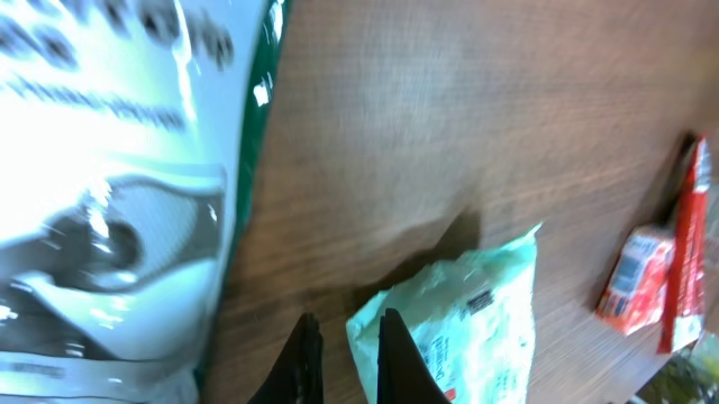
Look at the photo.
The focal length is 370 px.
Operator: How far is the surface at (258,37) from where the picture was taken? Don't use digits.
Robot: seven centimetres
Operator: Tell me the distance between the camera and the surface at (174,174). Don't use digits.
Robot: six centimetres
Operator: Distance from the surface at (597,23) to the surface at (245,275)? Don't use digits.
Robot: sixteen centimetres
